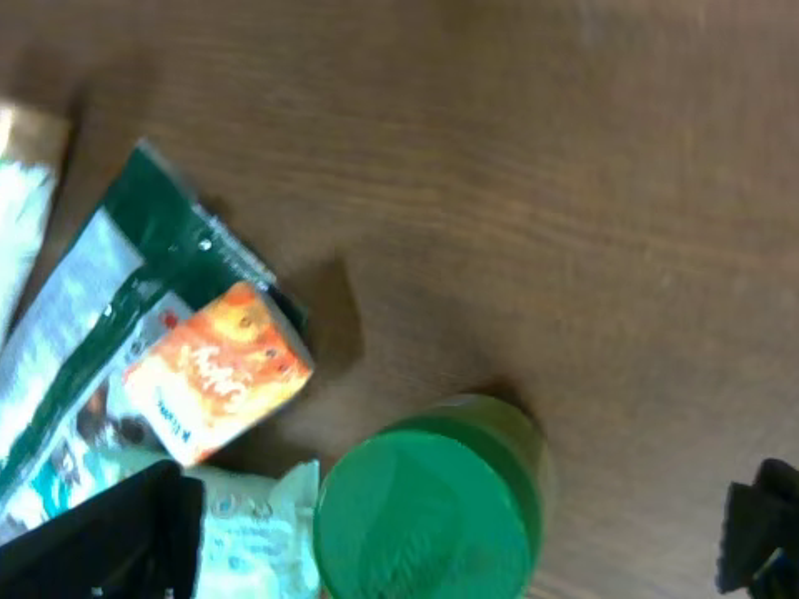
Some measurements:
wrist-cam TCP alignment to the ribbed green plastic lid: Left 0.1 inches, down 1.8 inches.
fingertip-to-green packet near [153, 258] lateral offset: Left 5.8 inches.
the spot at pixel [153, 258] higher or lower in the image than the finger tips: Higher.
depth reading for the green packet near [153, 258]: 10.9 inches.
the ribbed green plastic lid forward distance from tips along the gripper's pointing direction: 1.6 inches.
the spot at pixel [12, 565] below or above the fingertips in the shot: Below.
